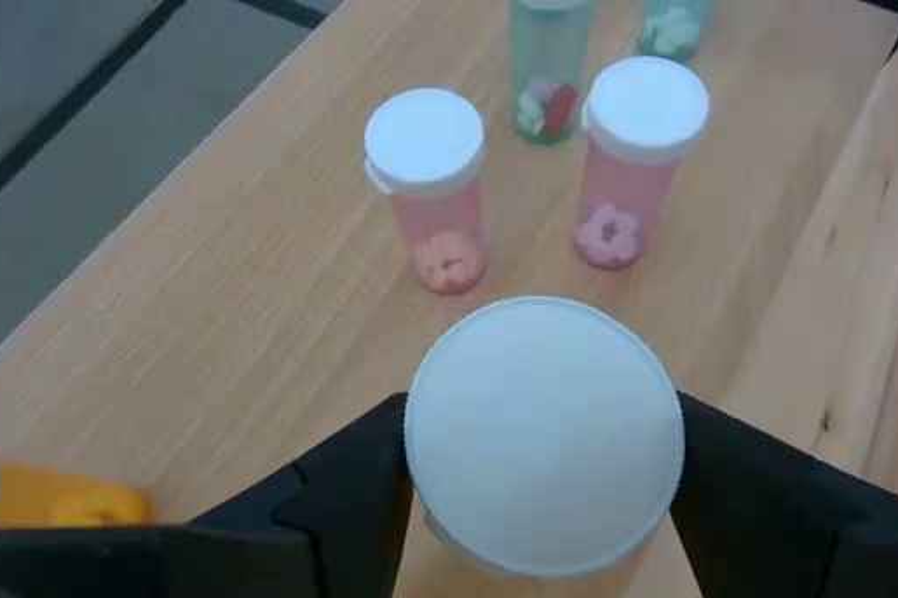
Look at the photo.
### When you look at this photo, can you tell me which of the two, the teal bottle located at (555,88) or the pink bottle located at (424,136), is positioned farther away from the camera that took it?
teal bottle

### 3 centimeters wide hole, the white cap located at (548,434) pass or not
Nope

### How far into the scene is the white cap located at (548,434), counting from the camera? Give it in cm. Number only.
8.9

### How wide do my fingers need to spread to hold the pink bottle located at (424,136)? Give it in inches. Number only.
0.9

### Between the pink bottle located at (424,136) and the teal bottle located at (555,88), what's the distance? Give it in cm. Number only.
7.1

